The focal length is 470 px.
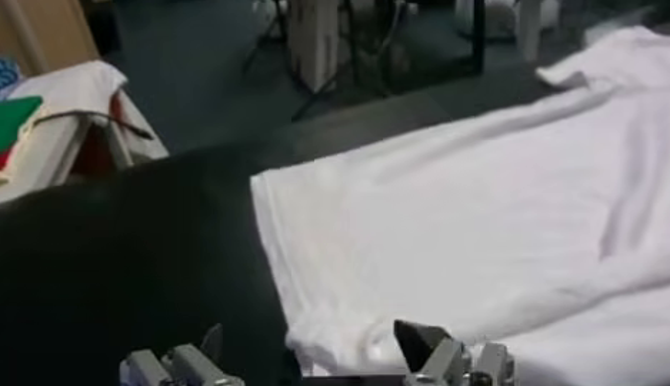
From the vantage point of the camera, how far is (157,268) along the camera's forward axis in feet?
1.266

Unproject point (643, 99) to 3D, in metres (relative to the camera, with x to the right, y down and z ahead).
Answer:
(0.296, -0.089, 0.484)

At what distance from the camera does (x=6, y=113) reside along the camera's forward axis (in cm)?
70.6

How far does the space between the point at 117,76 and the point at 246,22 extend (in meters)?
3.639

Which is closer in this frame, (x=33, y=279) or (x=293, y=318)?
(x=293, y=318)

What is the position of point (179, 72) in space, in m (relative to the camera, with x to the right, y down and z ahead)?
(-1.199, -0.923, 3.555)

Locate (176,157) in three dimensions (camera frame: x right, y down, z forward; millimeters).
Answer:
(-188, -41, 542)

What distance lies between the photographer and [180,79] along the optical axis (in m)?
3.389

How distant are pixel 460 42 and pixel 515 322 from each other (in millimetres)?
2937

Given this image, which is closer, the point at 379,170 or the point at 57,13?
the point at 379,170

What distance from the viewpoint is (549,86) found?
1.777ft

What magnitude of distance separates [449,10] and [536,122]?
3356 millimetres

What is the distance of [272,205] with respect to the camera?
0.426m

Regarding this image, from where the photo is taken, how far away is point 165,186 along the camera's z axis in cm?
49.5

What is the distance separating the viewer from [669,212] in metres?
0.352

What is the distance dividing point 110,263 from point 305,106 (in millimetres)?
2150

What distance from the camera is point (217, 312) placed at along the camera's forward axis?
33.6 cm

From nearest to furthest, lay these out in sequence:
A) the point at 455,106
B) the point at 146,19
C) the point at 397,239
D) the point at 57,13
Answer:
1. the point at 397,239
2. the point at 455,106
3. the point at 57,13
4. the point at 146,19

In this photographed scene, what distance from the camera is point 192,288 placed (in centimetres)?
36.0

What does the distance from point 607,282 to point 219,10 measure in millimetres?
5271

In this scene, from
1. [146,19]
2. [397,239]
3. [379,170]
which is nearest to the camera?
[397,239]

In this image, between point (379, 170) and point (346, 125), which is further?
point (346, 125)

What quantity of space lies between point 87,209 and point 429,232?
356 millimetres
